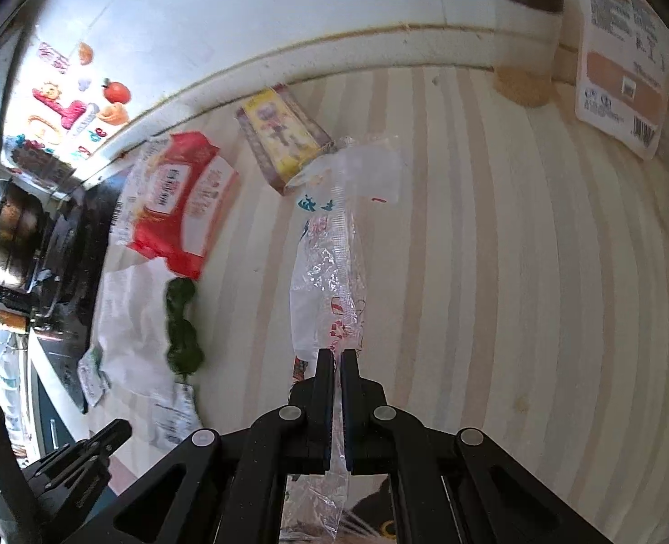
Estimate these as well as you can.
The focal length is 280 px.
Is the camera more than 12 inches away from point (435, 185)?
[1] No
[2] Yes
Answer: 1
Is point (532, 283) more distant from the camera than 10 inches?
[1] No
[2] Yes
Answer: 1
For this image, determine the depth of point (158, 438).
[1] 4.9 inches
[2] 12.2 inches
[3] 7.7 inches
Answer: 3
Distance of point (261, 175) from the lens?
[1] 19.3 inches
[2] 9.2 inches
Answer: 2
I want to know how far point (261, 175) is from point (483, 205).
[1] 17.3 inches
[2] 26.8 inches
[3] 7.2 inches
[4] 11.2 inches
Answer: 3
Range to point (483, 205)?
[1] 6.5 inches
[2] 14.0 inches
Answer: 1
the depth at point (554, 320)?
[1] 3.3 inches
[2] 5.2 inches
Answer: 2
